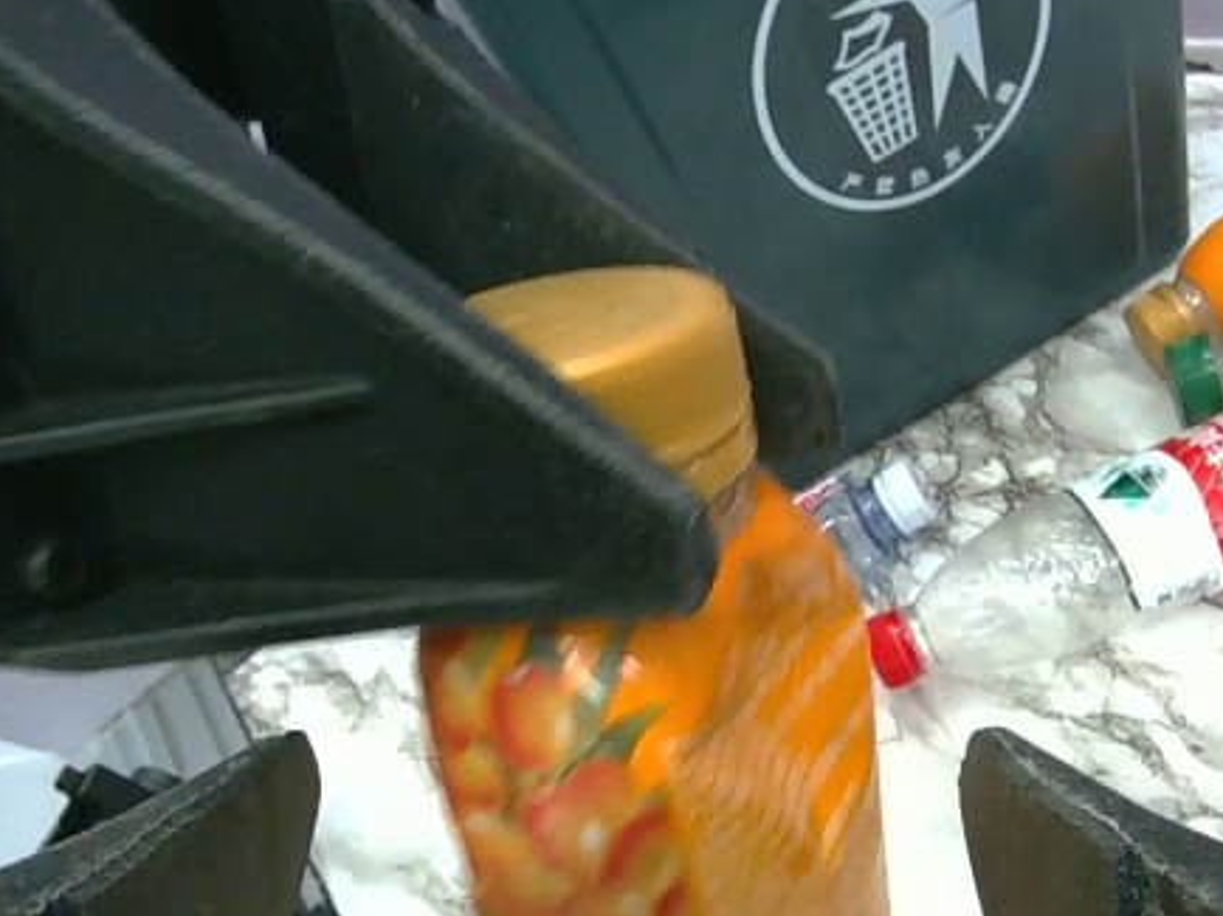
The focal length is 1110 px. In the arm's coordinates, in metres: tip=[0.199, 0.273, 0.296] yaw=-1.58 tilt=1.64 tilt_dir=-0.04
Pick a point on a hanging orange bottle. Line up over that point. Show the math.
Hanging orange bottle: at (669, 861)
Going straight down, the gripper lands at: (633, 758)
Gap right in the image ≈ 0.011 m
Gap up in the image ≈ -0.026 m
Image right, in the arm's axes = (cos(yaw), sin(yaw)) = (cos(-1.58), sin(-1.58)) = (-0.009, -1.000)
Image up, in the arm's axes = (-sin(yaw), cos(yaw)) = (1.000, -0.009)
Move = gap right × image right + gap up × image up = 0.011 × (-0.009, -1.000) + (-0.026) × (1.000, -0.009) = (-0.026, -0.011) m
Goal = tip + move = (0.199, 0.273) + (-0.026, -0.011) = (0.173, 0.262) m
Distance to move = √((-0.026)² + (-0.011)²) = 0.028 m
Already lined up (within 0.02 m)? 0.028 ≥ 0.02, so no
